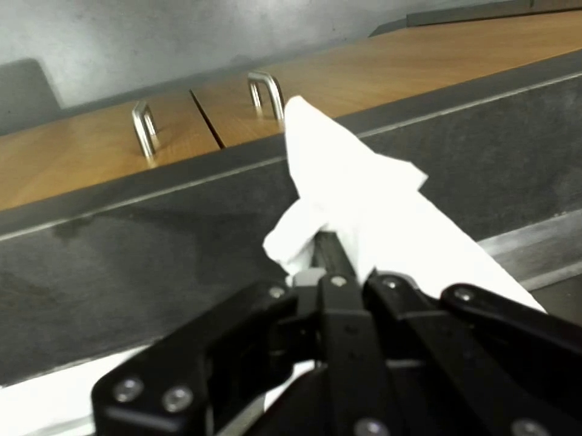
Pick the nearer of the spot at pixel x=321, y=30 and the spot at pixel x=418, y=138.
The spot at pixel x=418, y=138

The spot at pixel x=459, y=211 further away than the spot at pixel x=124, y=385? True or false?
True

Tell me if the towel at x=382, y=218 is beyond 10 cm from the camera. True or false?
True

For this image, determine the depth of the spot at pixel x=214, y=344.
9.7 cm

Range to the spot at pixel x=132, y=46?
88.4 cm

Let me know the depth of the spot at pixel x=388, y=115.
17.6 cm

I'm wondering how far the towel at x=382, y=218 is from the spot at pixel x=388, y=115.
4.1 cm

